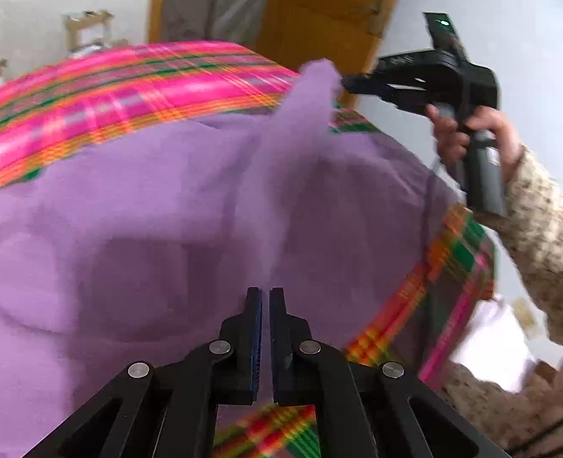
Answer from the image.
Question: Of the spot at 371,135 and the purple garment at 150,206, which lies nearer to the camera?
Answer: The purple garment at 150,206

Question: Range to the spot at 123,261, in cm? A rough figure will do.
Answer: 13 centimetres

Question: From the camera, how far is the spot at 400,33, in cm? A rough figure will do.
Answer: 89 centimetres

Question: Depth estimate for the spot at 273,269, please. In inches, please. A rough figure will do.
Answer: 6 inches

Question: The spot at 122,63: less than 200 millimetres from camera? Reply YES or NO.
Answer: NO

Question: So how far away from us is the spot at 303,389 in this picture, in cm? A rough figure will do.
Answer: 6 centimetres

